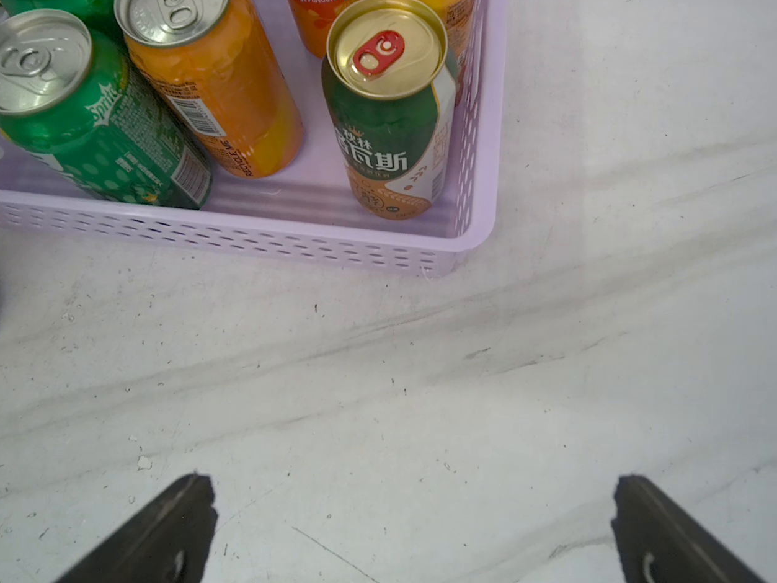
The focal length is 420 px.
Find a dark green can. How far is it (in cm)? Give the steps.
Pixel: (67, 98)
Endpoints: (59, 172), (130, 64)
Size in the image = √((130 − 59)² + (172 − 64)²) = 129 px
True size ≈ 6.0 cm
Distance from the camera = focal length × true size ÷ size in the image = 420 × 6.0 ÷ 129 = 19.5 cm
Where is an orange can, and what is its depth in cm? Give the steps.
Pixel: (200, 49)
Endpoints: (168, 101), (261, 24)
Size in the image = √((261 − 168)² + (101 − 24)²) = 121 px
True size ≈ 6.0 cm
Distance from the camera = focal length × true size ÷ size in the image = 420 × 6.0 ÷ 121 = 20.8 cm
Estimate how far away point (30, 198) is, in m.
0.207
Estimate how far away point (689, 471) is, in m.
0.241
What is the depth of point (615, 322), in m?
0.266
